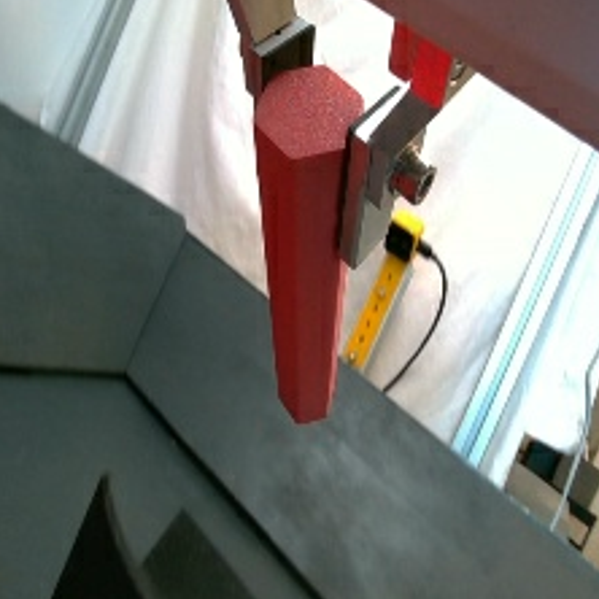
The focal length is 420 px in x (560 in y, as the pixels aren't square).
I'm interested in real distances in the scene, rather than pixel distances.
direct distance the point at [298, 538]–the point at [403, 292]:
12.8 inches
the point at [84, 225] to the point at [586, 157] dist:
25.5 inches
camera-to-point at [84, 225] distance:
19.4 inches
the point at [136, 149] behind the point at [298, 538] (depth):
18.2 inches
